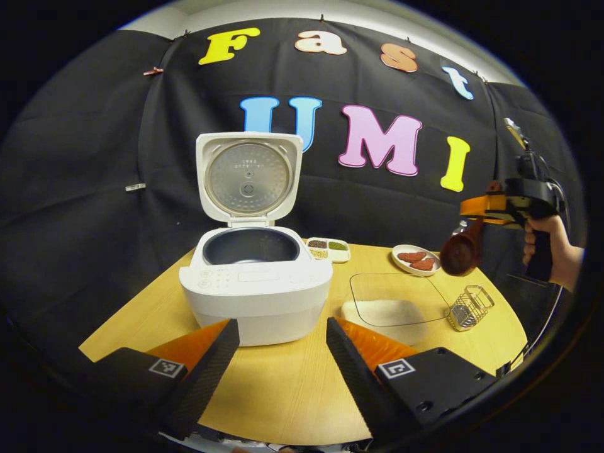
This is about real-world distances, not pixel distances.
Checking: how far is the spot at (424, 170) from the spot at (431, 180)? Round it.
0.06 m.
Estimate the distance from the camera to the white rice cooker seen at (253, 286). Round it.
0.23 m.
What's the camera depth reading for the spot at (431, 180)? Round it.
0.71 m.
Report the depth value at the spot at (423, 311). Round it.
0.42 m.
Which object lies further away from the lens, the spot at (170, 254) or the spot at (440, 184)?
The spot at (170, 254).
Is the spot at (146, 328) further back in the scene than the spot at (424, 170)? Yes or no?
No.
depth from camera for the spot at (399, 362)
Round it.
0.07 m.
